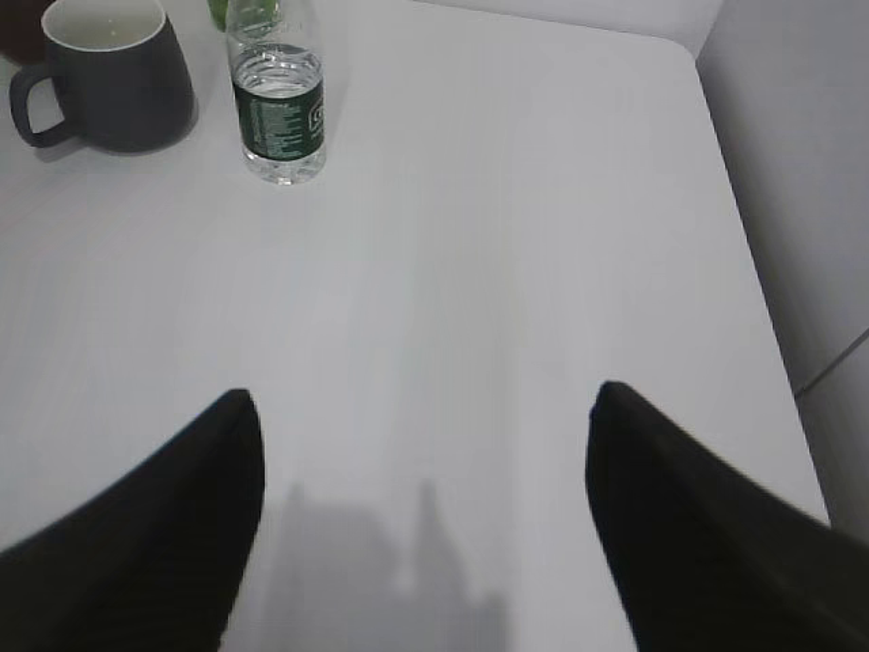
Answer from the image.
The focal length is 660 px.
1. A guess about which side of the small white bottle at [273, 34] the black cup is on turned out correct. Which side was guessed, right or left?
left
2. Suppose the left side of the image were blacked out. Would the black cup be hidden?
yes
